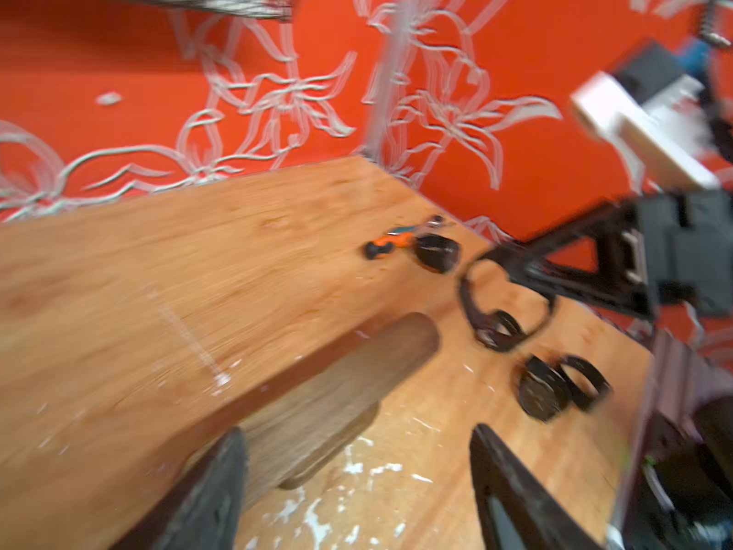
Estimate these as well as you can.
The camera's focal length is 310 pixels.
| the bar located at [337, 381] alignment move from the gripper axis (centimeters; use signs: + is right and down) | [-1.4, 11.0] |
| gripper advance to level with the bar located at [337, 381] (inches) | 5.0 |
